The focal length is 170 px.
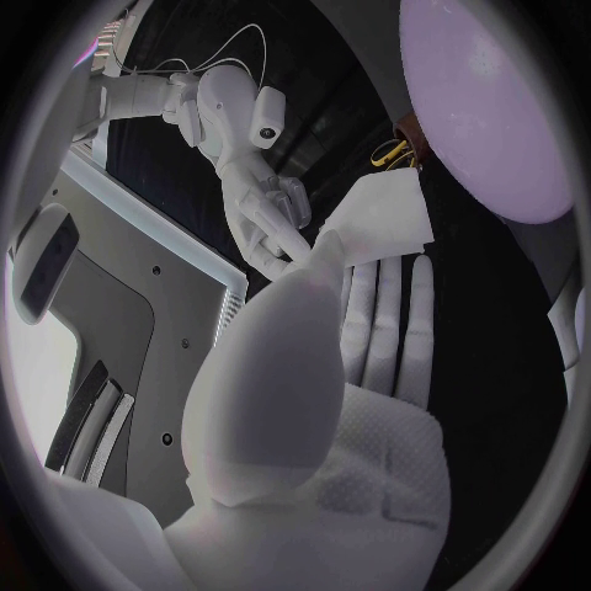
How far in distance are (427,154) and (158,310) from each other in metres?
1.540

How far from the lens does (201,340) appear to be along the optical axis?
1.200 m

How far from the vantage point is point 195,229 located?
49.39 inches

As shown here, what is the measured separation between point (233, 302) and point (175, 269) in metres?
0.569

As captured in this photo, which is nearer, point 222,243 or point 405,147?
point 405,147

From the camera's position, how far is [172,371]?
98.7 cm

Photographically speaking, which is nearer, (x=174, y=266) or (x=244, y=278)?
(x=174, y=266)

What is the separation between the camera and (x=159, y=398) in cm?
86.7

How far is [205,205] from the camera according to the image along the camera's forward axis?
3.625 feet

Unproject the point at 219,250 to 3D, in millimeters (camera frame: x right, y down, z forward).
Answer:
(-716, -337, 1413)

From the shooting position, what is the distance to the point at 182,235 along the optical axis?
1191 millimetres

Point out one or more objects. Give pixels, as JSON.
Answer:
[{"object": "mask", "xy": [384, 222]}]

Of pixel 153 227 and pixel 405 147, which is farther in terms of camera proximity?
pixel 153 227

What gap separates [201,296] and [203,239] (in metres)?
0.414

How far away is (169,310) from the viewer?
105.7cm

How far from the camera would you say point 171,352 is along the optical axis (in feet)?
3.310

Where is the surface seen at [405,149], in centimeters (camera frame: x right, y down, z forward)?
(22.5, -24.4, 25.1)

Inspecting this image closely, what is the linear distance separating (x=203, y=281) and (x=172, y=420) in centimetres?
94.4
